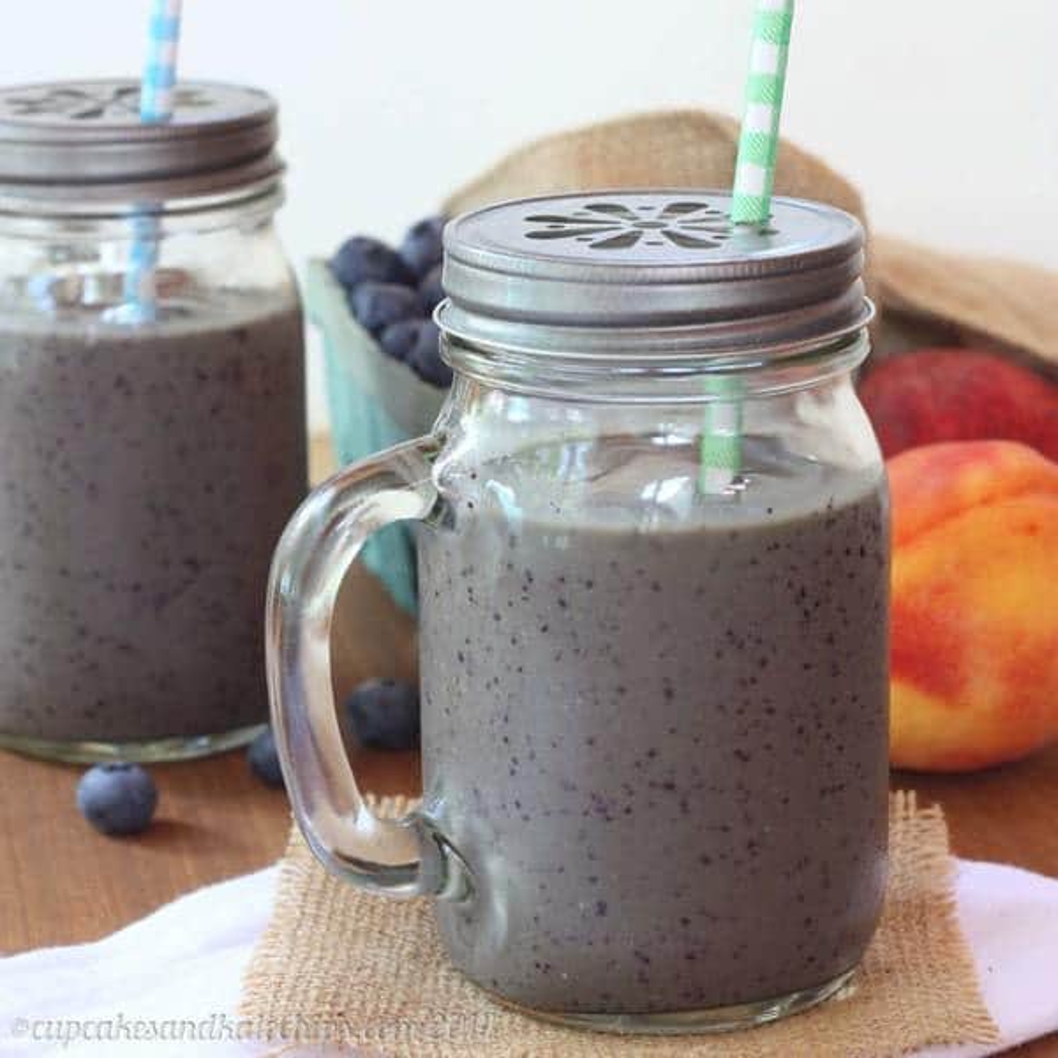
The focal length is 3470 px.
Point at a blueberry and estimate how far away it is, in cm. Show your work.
Location: (369, 263)
Endpoints: (334, 258), (415, 277)
Apparent size = sqrt((415 - 334)^2 + (277 - 258)^2) = 83 px
Real size ≈ 1.9 cm
Distance = focal length * real size / apparent size = 3470 * 1.9 / 83 = 79.4 cm
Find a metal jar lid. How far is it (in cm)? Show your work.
Location: (649, 275)
Endpoints: (445, 275), (857, 275)
Apparent size = 857 - 445 = 412 px
Real size ≈ 6.6 cm
Distance = focal length * real size / apparent size = 3470 * 6.6 / 412 = 55.6 cm
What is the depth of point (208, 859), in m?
0.670
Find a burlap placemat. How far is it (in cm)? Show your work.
Location: (447, 1016)
Endpoints: (245, 979), (970, 968)
Apparent size = sqrt((970 - 245)^2 + (979 - 968)^2) = 725 px
Real size ≈ 12.4 cm
Distance = focal length * real size / apparent size = 3470 * 12.4 / 725 = 59.3 cm
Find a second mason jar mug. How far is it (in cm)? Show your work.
Location: (628, 614)
Endpoints: (607, 1023), (649, 191)
Apparent size = sqrt((649 - 607)^2 + (1023 - 191)^2) = 833 px
Real size ≈ 13.7 cm
Distance = focal length * real size / apparent size = 3470 * 13.7 / 833 = 57.1 cm
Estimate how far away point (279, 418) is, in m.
0.713
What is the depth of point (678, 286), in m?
0.541
